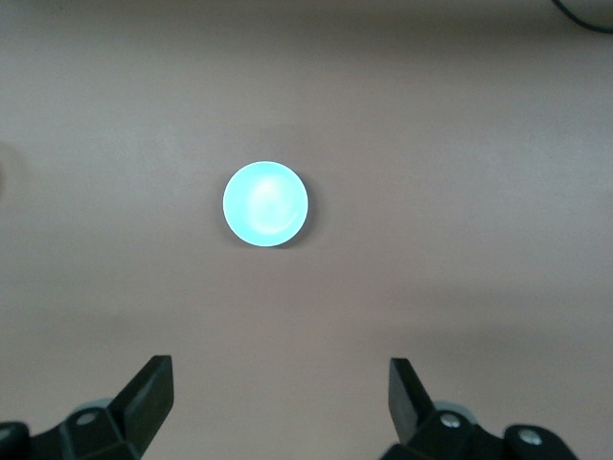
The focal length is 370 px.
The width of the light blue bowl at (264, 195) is 0.121 m.
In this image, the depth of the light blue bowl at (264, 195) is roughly 0.562 m.
